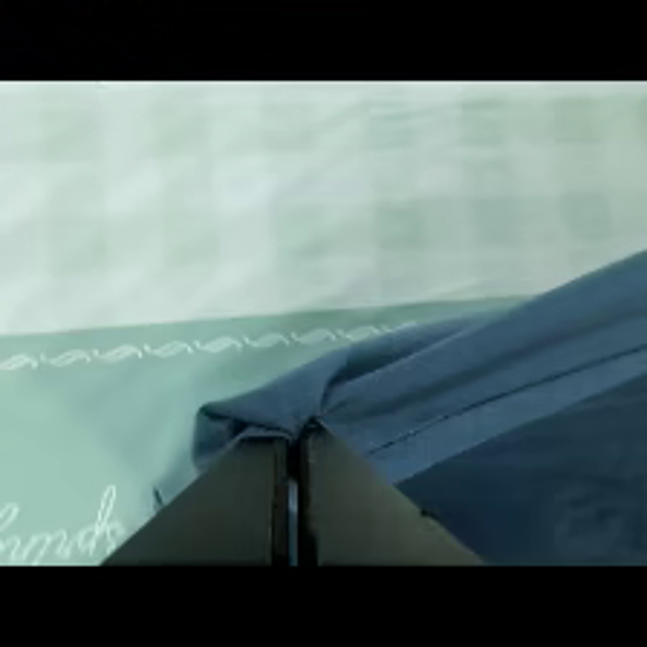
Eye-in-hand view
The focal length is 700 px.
- Give the 3D distance separating the surface at x=90, y=480 and the surface at x=486, y=238. Use mm.
- approximately 337 millimetres
- Could you estimate how far the surface at x=131, y=284 is from the camera in mm?
- approximately 483 millimetres
- Estimate the depth separation of the surface at x=619, y=183 relative to the surface at x=41, y=197. Use mm.
- approximately 74 millimetres
- Depth reading at the surface at x=111, y=356 in mm?
- approximately 475 millimetres
